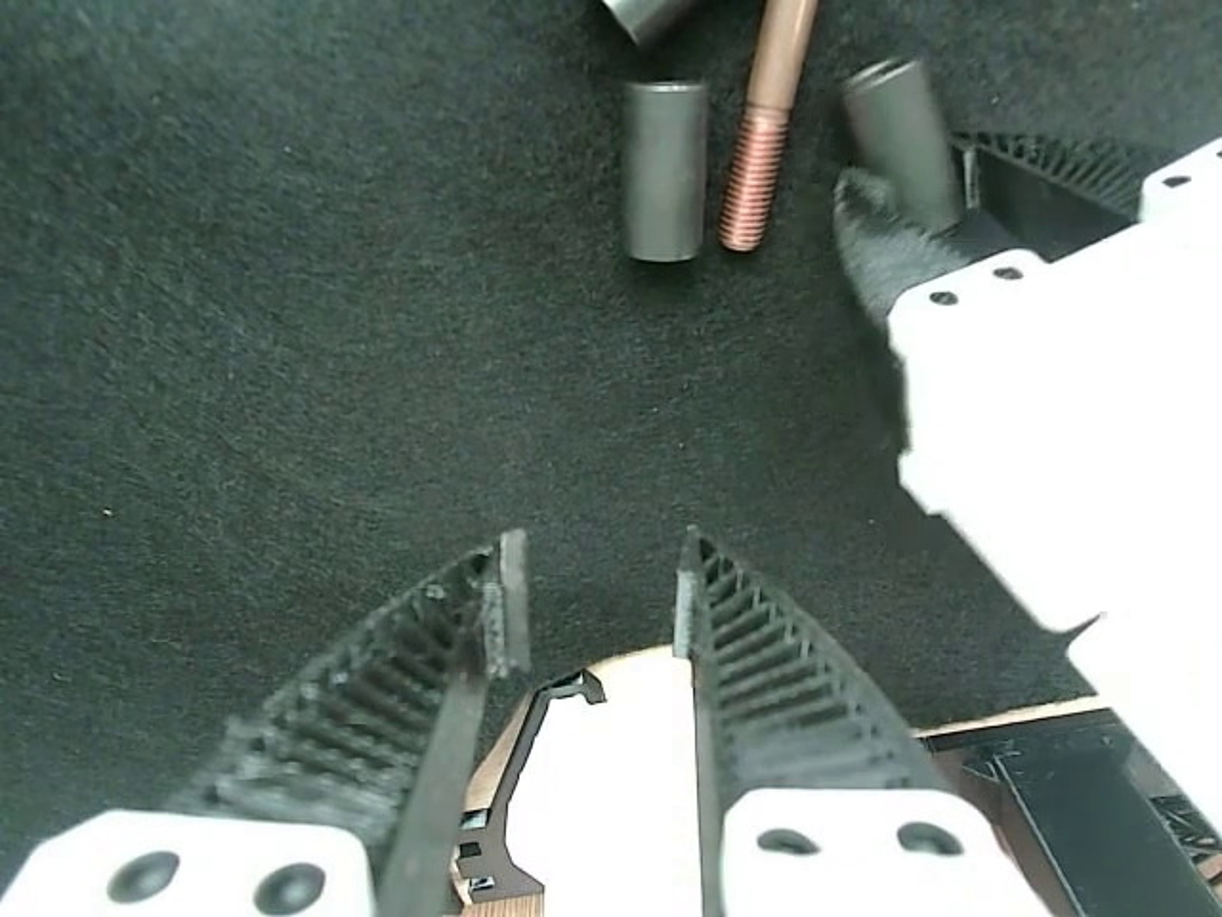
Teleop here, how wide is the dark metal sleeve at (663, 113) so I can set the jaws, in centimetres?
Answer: 1.6
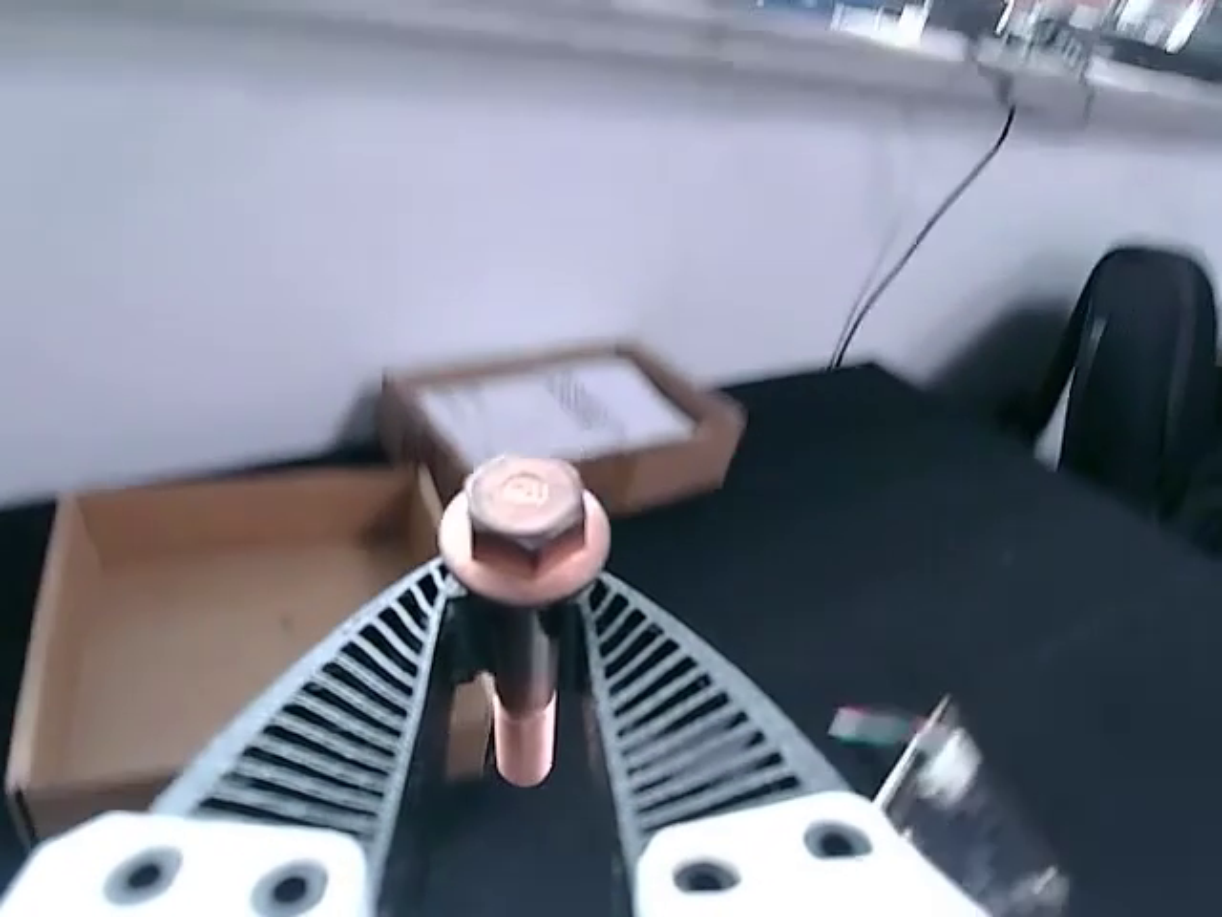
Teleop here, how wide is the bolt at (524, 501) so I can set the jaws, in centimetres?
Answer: 1.4
